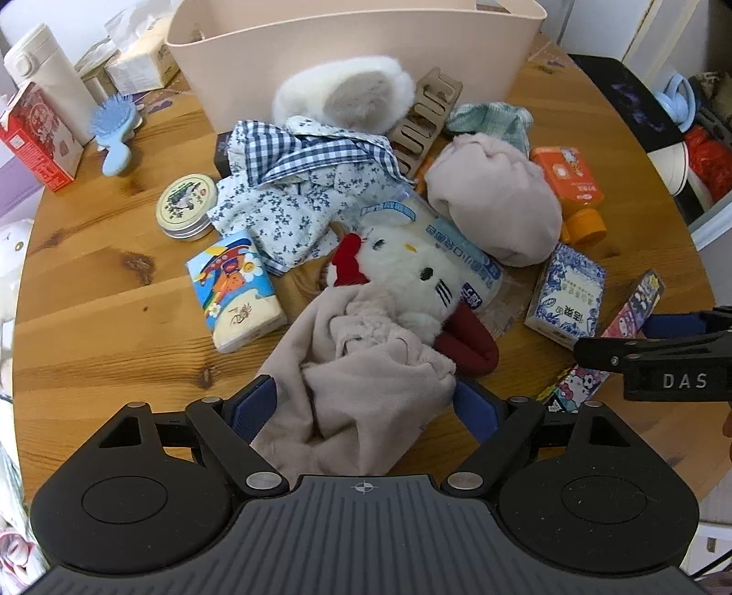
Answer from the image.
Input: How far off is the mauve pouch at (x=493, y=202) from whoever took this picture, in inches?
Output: 6.9 in.
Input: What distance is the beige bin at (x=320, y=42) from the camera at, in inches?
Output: 6.5 in.
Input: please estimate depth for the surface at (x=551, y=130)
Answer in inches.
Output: 10.1 in.
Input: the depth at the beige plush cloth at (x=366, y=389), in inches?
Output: 5.1 in.
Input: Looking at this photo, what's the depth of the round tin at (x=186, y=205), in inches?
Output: 8.5 in.
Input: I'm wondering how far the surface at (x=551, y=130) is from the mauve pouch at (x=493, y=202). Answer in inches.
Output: 6.5 in.
